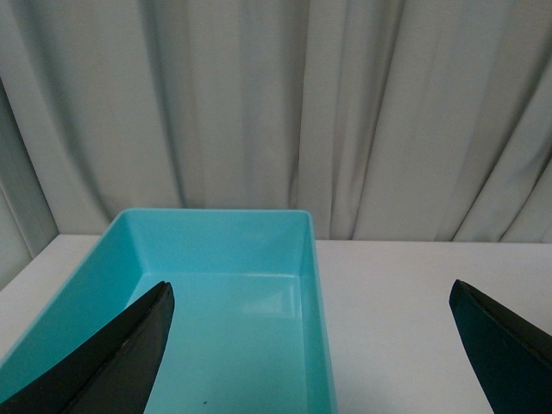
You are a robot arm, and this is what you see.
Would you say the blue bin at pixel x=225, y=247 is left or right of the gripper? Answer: left
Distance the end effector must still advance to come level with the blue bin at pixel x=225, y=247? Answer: about 29.0 cm
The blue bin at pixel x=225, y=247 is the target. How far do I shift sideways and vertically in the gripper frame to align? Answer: left by 7.4 cm and down by 19.6 cm
